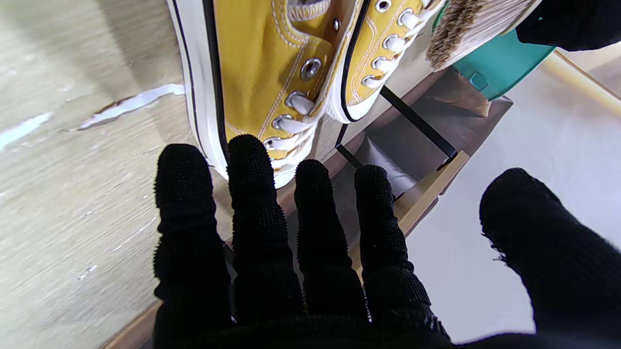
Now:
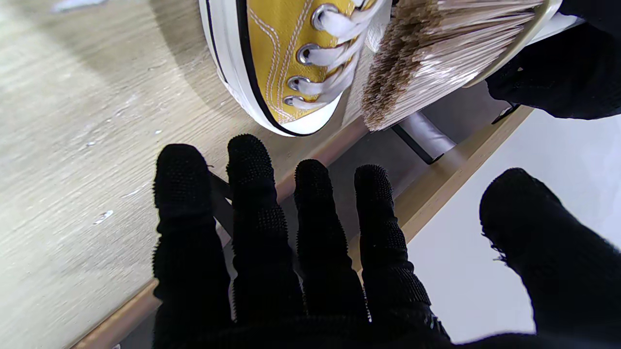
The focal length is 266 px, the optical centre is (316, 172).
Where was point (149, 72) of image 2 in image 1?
[143, 156]
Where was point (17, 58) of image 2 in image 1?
[47, 162]
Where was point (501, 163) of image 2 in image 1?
[454, 199]
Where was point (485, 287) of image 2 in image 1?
[447, 317]
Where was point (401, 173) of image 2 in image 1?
hidden
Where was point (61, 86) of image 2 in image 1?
[75, 175]
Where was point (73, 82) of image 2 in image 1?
[84, 171]
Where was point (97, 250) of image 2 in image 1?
[76, 303]
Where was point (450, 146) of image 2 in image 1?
[411, 184]
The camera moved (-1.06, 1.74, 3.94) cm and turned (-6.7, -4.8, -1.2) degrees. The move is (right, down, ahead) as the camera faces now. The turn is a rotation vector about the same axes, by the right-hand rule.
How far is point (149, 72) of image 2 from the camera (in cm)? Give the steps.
In image 1: (143, 156)
Lens distortion: small
With the camera's turn undone = (143, 156) rotated by (6.7, 4.8, 1.2) degrees = (172, 123)
Parallax in y = 123 - 72 = 51 px
Pixels from centre = 123 - 172 = -49 px
Depth = (focal length * move down - pixels from centre * move ahead) / parallax = (266 * 1.74 - (-49) * 3.94) / 51 = (462.84 - (-193.06)) / 51 = 655.9 / 51 = 12.9 cm
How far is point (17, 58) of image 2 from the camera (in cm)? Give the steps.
In image 1: (47, 162)
Lens distortion: too large to triangulate
Depth ~ 8.7 cm
